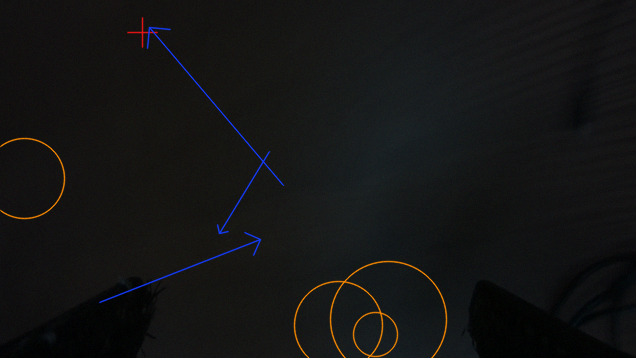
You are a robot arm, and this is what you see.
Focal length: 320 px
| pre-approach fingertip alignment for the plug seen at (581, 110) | 207 mm right and 15 mm up |
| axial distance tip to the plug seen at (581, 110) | 177 mm |
